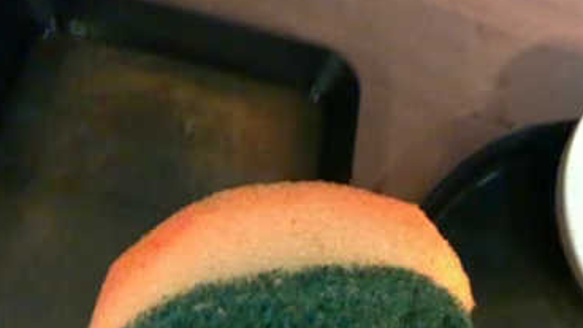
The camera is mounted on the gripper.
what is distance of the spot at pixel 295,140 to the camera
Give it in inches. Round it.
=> About 12 in.
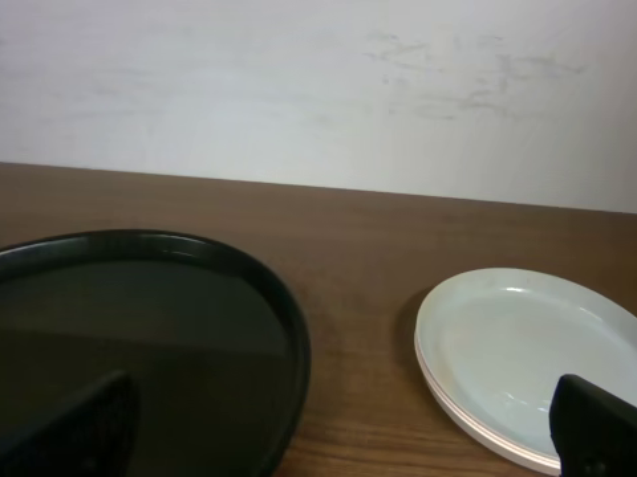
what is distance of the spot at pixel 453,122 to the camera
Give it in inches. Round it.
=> About 22 in.
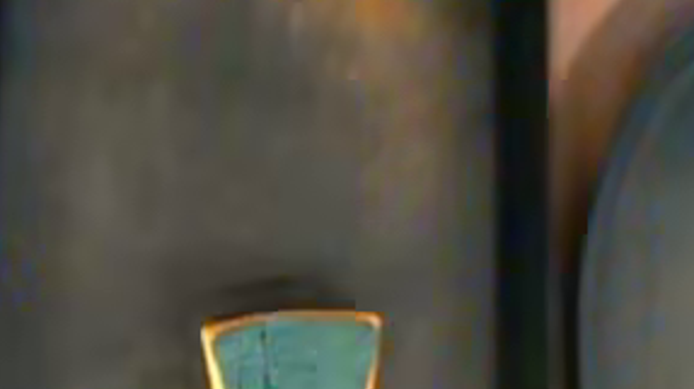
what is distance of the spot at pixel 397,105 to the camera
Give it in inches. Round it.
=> About 11 in.
